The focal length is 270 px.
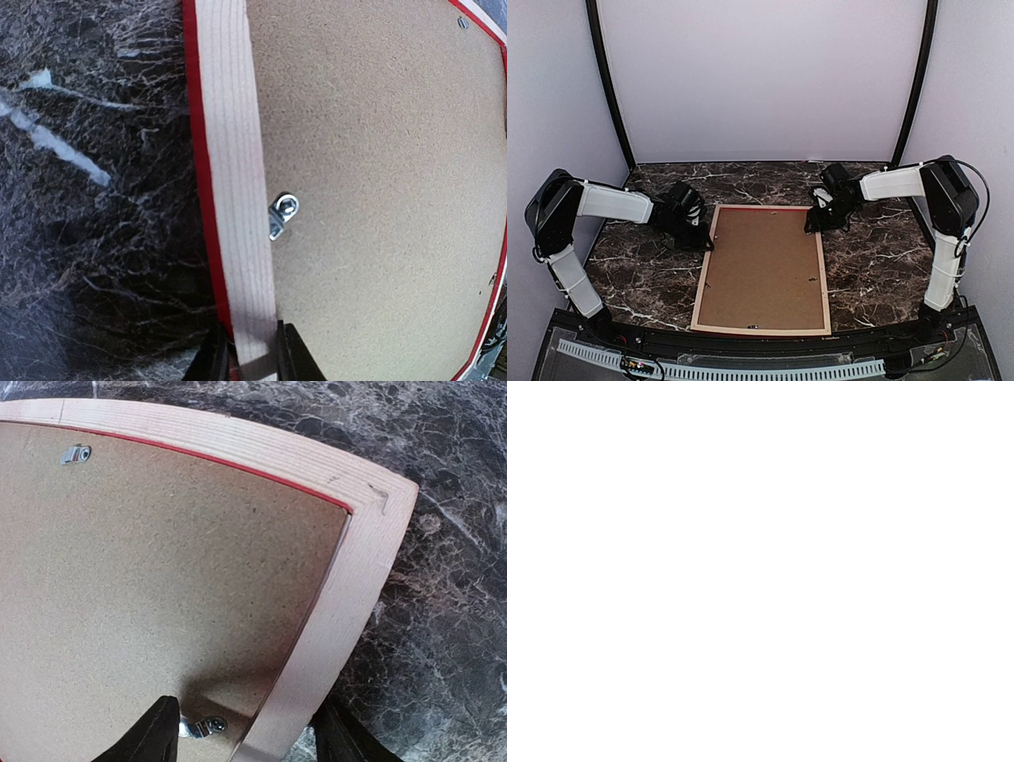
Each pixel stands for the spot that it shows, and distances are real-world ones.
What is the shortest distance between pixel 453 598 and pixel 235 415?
110 millimetres

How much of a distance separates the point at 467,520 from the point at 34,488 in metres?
0.213

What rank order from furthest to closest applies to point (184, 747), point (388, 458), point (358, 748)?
point (184, 747) > point (388, 458) > point (358, 748)

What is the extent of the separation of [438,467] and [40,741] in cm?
28.7

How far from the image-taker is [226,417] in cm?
8.7

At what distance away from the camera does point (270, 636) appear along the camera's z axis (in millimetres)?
92

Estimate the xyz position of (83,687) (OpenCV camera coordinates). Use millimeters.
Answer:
(-86, 61, 116)

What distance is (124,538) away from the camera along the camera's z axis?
10.4 centimetres

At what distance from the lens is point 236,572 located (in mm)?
94

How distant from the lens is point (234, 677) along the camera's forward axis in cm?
9.6

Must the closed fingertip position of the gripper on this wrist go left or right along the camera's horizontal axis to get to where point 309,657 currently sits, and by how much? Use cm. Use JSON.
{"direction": "right", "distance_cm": 2.0}

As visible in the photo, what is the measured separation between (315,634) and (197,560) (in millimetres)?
48

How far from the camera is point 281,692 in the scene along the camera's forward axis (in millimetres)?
85

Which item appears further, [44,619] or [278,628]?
[44,619]

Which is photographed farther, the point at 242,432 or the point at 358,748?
the point at 242,432

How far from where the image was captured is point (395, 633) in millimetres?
87

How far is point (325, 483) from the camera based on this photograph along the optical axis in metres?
0.080

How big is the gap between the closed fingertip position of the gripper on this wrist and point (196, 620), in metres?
0.039

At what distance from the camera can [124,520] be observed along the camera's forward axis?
4.09 inches

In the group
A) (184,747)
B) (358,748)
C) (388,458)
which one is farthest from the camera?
(184,747)

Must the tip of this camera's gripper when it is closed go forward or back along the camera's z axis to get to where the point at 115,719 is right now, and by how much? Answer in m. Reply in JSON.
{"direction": "forward", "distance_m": 0.019}

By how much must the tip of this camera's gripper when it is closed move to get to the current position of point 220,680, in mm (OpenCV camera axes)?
(-10, -11, 3)

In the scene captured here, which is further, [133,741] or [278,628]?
[278,628]

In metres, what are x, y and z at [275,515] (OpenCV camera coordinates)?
(0.010, -0.019, 0.090)

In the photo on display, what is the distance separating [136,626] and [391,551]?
9.9 centimetres

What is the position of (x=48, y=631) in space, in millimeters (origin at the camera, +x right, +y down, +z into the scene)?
(-110, 33, 121)

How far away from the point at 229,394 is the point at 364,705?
137 mm
